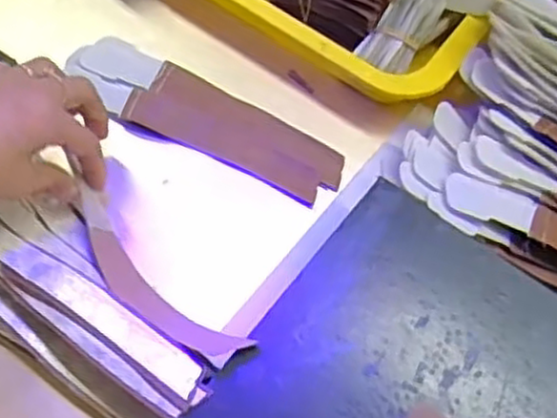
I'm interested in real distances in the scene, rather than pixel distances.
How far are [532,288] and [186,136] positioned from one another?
0.237 metres

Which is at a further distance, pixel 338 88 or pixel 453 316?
pixel 338 88

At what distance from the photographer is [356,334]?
388 mm

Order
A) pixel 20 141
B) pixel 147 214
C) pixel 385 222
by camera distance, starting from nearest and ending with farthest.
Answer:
1. pixel 20 141
2. pixel 385 222
3. pixel 147 214

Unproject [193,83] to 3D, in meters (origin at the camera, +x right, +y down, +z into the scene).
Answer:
(-0.059, -0.086, 0.504)

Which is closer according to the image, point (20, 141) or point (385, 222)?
point (20, 141)

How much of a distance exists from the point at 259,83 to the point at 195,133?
60mm

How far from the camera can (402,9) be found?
485mm

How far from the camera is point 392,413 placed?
36.8 centimetres

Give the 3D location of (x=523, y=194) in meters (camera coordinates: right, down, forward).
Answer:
(0.143, -0.009, 0.432)

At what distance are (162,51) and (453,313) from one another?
27.3 cm

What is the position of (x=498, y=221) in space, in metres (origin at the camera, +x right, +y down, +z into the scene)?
(0.128, 0.007, 0.428)

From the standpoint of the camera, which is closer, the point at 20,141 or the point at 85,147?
the point at 20,141

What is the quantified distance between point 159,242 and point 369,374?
0.164m

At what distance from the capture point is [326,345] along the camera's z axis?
1.264 ft

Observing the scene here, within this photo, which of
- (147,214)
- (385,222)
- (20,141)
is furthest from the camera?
(147,214)

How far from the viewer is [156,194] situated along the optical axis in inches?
18.81

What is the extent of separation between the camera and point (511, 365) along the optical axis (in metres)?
0.380

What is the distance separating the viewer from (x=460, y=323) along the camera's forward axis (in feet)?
1.278

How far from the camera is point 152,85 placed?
497 millimetres

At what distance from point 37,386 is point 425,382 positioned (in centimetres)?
21.8

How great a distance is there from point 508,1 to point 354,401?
0.268 metres

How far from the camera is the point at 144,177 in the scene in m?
0.482
